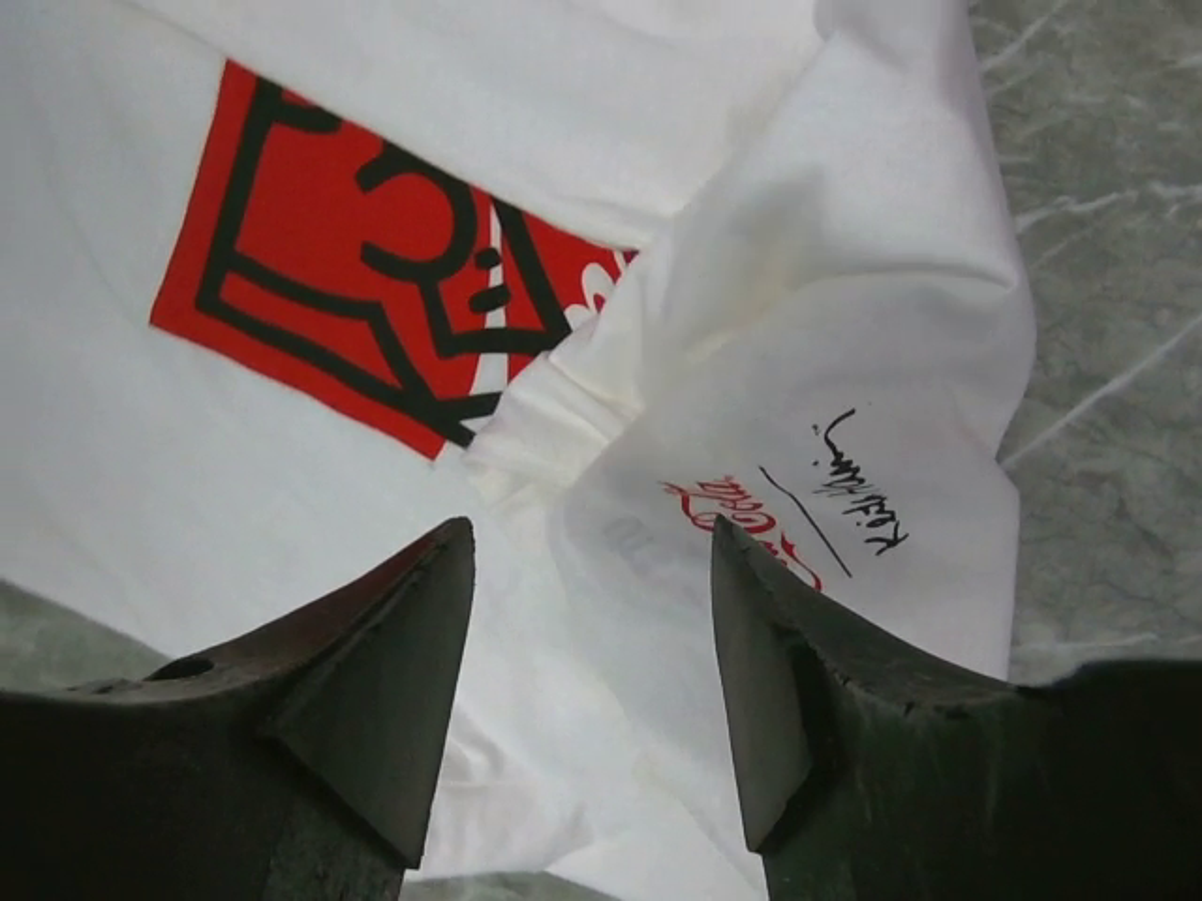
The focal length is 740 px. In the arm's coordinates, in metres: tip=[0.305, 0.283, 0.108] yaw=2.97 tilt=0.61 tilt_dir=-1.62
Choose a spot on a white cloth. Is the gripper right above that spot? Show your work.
White cloth: pixel (184, 498)
Where the gripper would land: (613, 467)
Offset right in the picture ≈ -0.156 m
Offset up in the picture ≈ -0.028 m
Picture right, in the arm's axes = (cos(yaw), sin(yaw)) = (cos(2.97), sin(2.97)) = (-0.985, 0.171)
Picture up, in the arm's axes = (-sin(yaw), cos(yaw)) = (-0.171, -0.985)
Move = offset right · picture right + offset up · picture up = -0.156 · (-0.985, 0.171) + (-0.028) · (-0.171, -0.985) = (0.158, 0.001) m
New position = tip + move = (0.305, 0.283) + (0.158, 0.001) = (0.463, 0.284) m
Length of the move = √(0.158² + 0.001²) = 0.158 m
Lined up (within 0.02 m)? 0.158 ≥ 0.02, so no
